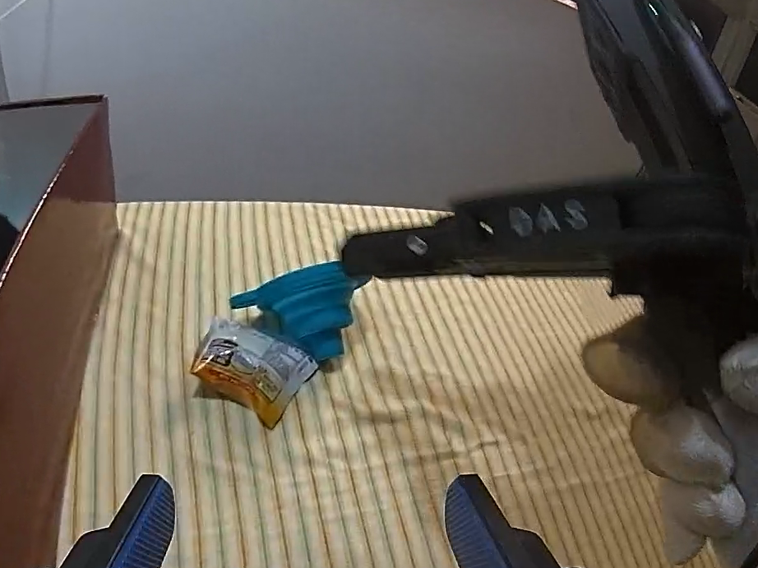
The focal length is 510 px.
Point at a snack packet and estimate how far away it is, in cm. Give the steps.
Location: (239, 362)
Edge pixels: (206, 334), (293, 395)
Apparent size = sqrt((293 - 206)^2 + (395 - 334)^2) = 106 px
Physical size ≈ 5.3 cm
Depth = focal length * physical size / apparent size = 510 * 5.3 / 106 = 25.5 cm
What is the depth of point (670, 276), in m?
0.116
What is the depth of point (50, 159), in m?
0.260
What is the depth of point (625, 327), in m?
0.143
